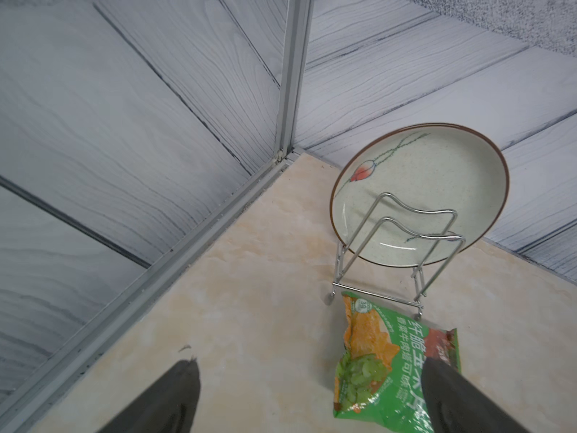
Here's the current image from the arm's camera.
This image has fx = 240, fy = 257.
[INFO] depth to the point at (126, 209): 28.1 cm
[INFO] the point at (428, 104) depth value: 36.1 cm
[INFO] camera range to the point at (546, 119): 30.8 cm
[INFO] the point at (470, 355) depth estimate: 27.4 cm
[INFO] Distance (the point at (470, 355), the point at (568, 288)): 26.7 cm
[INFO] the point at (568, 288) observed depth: 36.9 cm
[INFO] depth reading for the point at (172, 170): 31.7 cm
